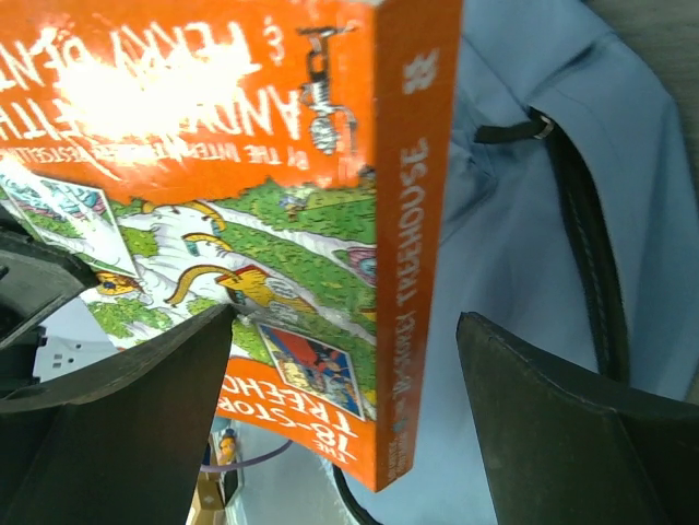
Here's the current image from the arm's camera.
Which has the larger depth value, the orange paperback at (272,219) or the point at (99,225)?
The point at (99,225) is further.

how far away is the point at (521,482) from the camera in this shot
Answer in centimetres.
Roughly 9.4 centimetres from the viewpoint.

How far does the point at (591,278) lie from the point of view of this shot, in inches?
Estimated at 7.0 inches.

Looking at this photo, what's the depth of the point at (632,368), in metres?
That's 0.188 metres.

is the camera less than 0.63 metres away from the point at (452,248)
yep

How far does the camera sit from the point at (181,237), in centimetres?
It's roughly 12.1 centimetres from the lens.

